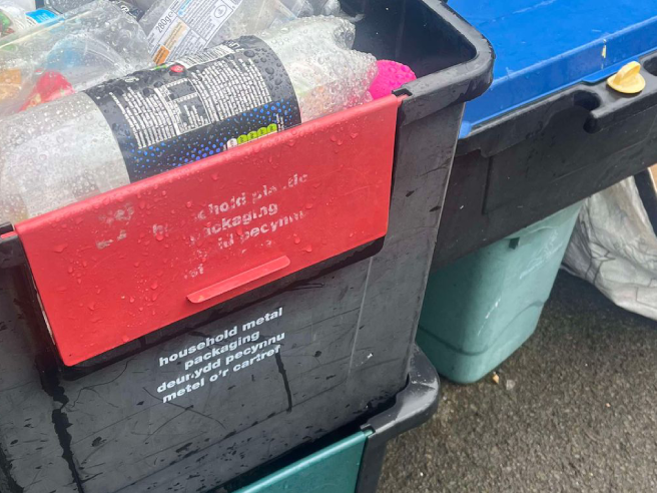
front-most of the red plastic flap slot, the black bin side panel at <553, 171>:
The red plastic flap slot
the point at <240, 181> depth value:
685 millimeters
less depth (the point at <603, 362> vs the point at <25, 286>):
The point at <25, 286>
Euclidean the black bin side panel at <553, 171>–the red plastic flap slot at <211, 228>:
514 millimeters
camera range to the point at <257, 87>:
708 millimeters
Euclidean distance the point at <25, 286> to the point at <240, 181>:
156 millimeters
